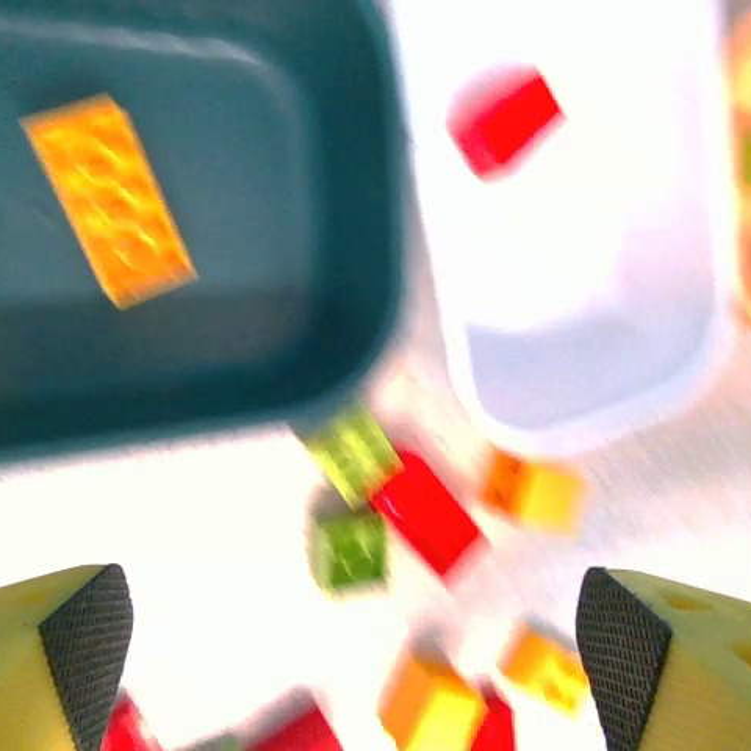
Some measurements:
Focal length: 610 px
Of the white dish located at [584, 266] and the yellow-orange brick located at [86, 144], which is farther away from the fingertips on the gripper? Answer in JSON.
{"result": "white dish"}

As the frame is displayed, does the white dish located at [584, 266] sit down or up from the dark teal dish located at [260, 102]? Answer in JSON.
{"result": "down"}

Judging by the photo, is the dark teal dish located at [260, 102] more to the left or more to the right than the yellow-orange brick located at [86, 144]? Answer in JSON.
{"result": "right"}

